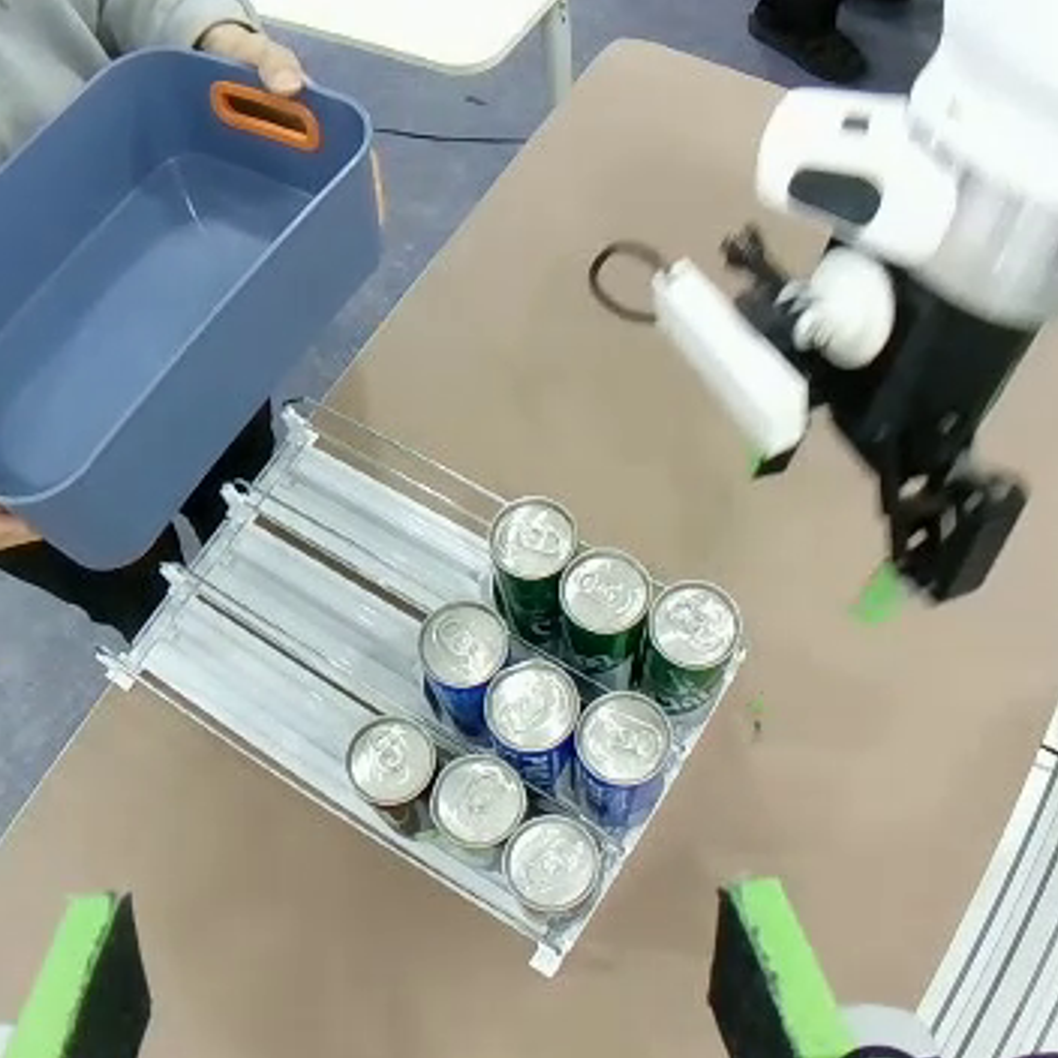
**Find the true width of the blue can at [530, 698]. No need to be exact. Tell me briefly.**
About 45 mm across.

